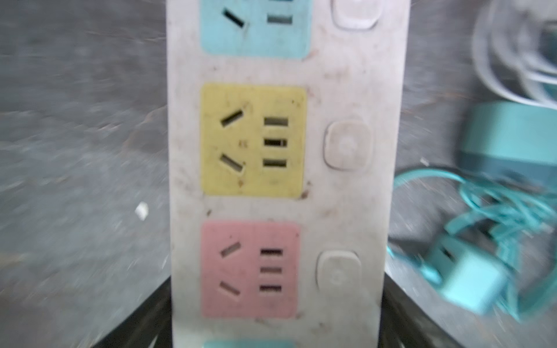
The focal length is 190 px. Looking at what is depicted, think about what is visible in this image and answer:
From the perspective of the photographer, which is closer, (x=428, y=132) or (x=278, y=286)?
(x=278, y=286)

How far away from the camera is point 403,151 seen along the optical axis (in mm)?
142

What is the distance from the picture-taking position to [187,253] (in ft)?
0.228

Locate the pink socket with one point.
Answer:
[250, 270]

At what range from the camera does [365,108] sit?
0.066m

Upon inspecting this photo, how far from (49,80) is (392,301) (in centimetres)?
21.1

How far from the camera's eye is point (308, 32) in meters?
0.063

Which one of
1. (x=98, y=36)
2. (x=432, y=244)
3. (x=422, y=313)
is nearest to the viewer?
(x=422, y=313)

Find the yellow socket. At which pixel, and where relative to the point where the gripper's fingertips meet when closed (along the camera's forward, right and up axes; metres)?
[253, 140], offset (-0.029, -0.008, 0.059)

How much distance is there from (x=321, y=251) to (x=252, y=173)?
0.120 feet

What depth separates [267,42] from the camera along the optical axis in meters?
0.062

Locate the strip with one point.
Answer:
(286,196)

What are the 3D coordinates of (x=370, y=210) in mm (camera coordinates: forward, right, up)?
(70, 33, -15)

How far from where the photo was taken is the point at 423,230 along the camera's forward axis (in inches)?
6.27

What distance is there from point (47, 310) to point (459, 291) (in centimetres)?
32.2

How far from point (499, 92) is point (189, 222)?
210 millimetres

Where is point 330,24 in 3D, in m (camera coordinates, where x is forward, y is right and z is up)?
(0.063, 0.017, 0.043)

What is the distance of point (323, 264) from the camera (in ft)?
0.234

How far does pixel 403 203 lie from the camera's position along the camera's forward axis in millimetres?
152

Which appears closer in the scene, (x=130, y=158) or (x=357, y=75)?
(x=357, y=75)
